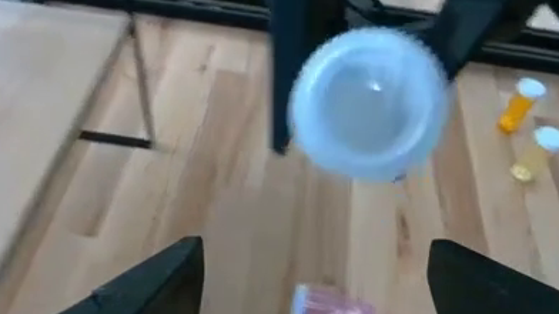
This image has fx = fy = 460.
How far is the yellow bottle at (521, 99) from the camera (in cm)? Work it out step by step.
Real size ≈ 6.3 cm
Opposite edges: (500, 127), (536, 81)
Size in pixels = sqrt((536 - 500)^2 + (127 - 81)^2) = 58 px
Distance from the camera = focal length * real size / size in pixels = 460 * 6.3 / 58 = 50.0 cm
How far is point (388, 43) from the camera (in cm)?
8.8
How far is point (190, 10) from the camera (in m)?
0.606
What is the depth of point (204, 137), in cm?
48.9
